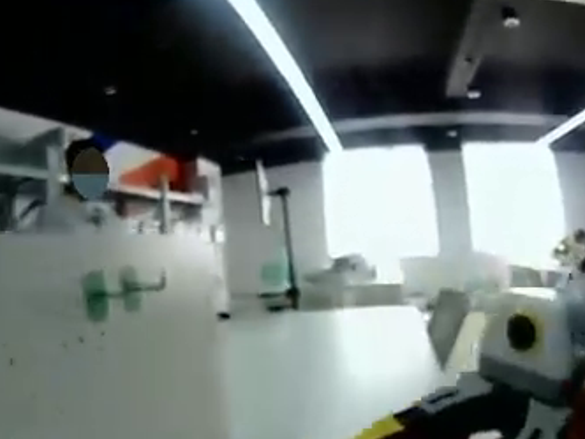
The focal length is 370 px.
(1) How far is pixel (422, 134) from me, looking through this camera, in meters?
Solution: 5.20 metres
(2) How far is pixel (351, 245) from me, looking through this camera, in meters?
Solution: 5.25 metres
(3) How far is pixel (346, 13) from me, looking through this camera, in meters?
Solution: 2.85 metres
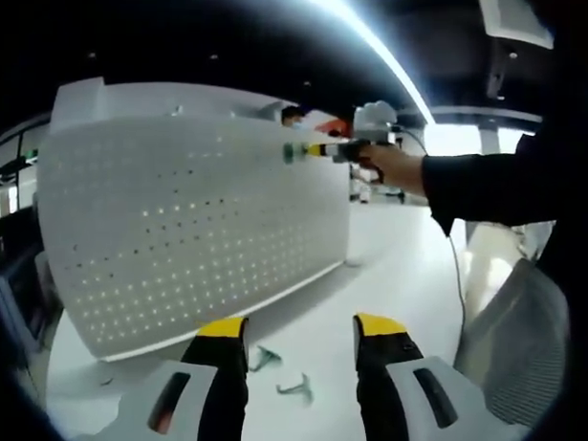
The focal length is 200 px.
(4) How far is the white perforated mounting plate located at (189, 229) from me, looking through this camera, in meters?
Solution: 0.29 metres
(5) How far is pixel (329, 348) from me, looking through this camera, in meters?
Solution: 0.28 metres
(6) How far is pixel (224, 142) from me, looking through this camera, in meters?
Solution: 0.31 metres
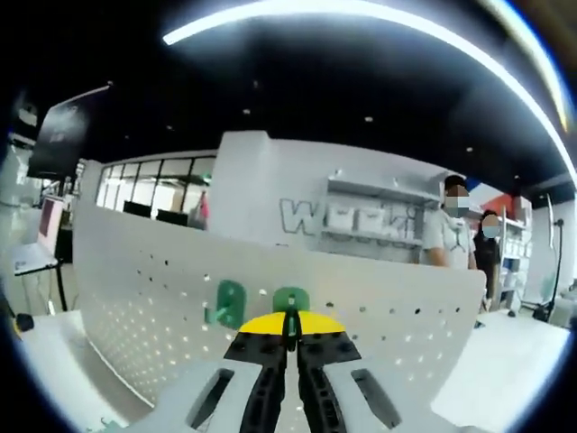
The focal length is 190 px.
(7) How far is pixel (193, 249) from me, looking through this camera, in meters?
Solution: 0.15 metres
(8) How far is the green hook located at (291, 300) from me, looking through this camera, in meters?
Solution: 0.13 metres
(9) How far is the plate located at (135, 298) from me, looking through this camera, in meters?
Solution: 0.16 metres
